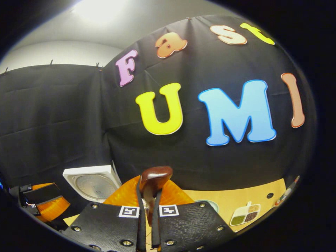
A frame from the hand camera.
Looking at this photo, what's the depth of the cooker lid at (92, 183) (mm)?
Around 312 millimetres
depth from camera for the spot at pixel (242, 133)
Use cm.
Around 43.2 centimetres
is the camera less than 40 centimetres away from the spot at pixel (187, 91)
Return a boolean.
False
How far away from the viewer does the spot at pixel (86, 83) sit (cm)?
Around 80.2 centimetres
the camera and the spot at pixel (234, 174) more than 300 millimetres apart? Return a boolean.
True
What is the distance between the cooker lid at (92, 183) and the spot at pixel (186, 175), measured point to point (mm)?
Around 501 millimetres
